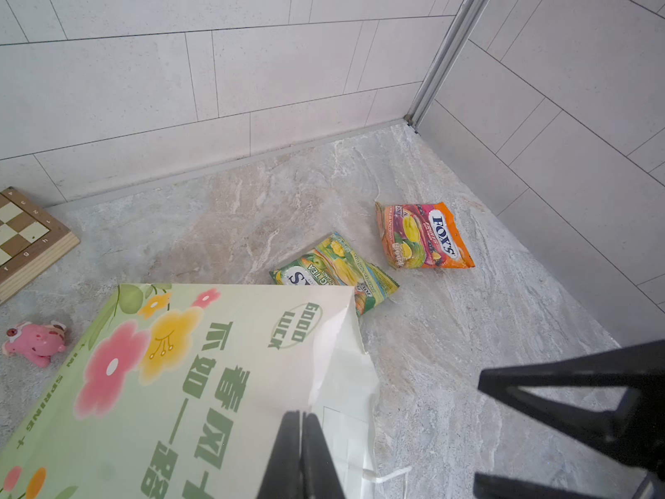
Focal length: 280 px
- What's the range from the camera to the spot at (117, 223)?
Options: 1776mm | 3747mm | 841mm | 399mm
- 399mm
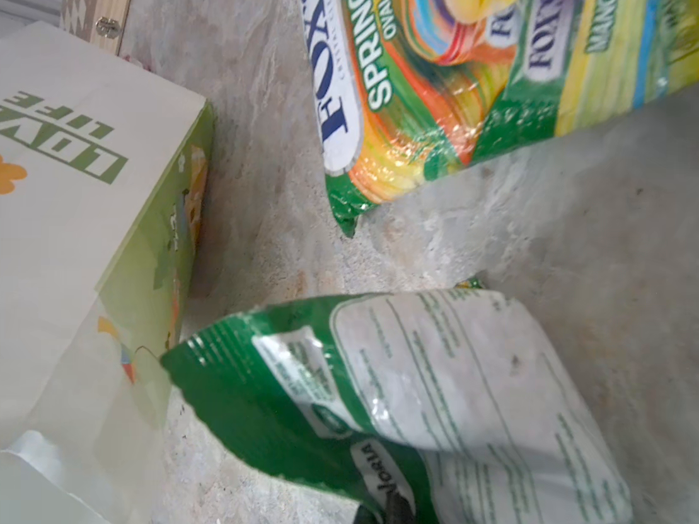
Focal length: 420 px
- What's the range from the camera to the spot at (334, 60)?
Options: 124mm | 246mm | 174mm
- 174mm
